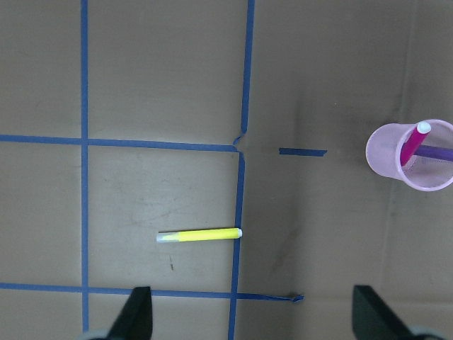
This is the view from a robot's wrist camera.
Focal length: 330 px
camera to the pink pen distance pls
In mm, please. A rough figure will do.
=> 390
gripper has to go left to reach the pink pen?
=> nope
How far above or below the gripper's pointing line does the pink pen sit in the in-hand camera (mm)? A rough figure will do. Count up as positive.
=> 81
